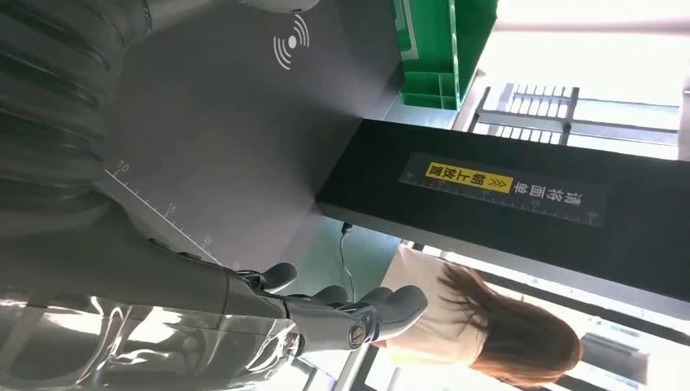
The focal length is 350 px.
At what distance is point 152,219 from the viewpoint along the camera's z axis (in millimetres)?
257

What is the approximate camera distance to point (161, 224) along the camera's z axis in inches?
10.40
